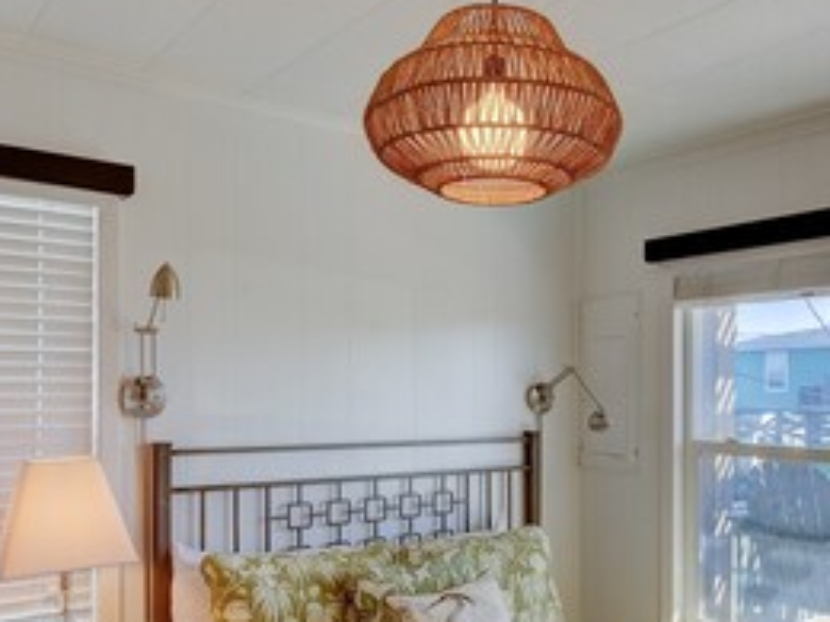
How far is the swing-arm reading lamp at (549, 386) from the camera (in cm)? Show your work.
Edges: (524, 405), (604, 405)
Physical span ≈ 33.6 cm
Span in pixels = 604 − 524 = 80 px
Focal length ≈ 900 px
Depth = focal length × physical span ÷ span in pixels = 900 × 33.6 ÷ 80 = 378.0 cm
